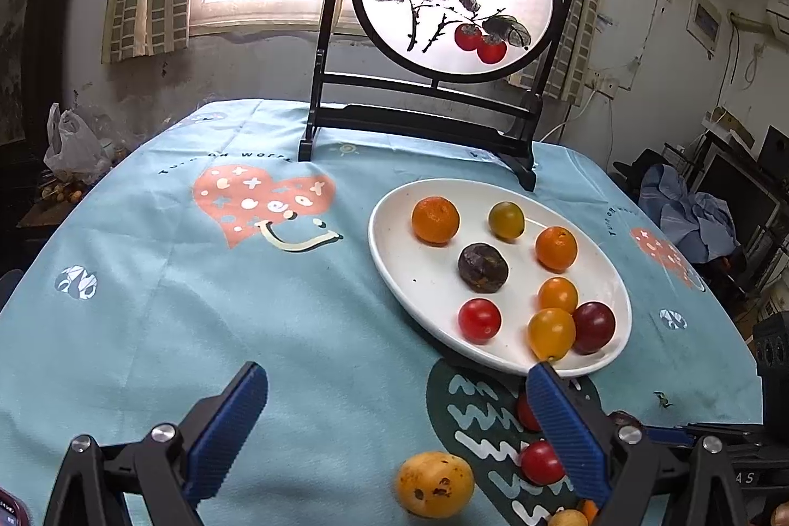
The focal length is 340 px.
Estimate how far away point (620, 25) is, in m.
0.806
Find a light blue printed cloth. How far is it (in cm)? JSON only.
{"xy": [175, 276], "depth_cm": 22.2}
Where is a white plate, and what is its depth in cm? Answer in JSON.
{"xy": [421, 274], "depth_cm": 27.8}
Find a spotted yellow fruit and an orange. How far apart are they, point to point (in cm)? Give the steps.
Spotted yellow fruit: at (433, 483), depth ≈ 13.3 cm
Orange: at (436, 217), depth ≈ 29.5 cm
Gap across the image ≈ 14.7 cm
Depth gap = 29.5 - 13.3 = 16.2 cm
Total distance = √(gap across the image² + depth gap²) = √(14.7² + 16.2²) = 21.9 cm
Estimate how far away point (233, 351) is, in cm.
19.3
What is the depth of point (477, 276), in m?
0.262
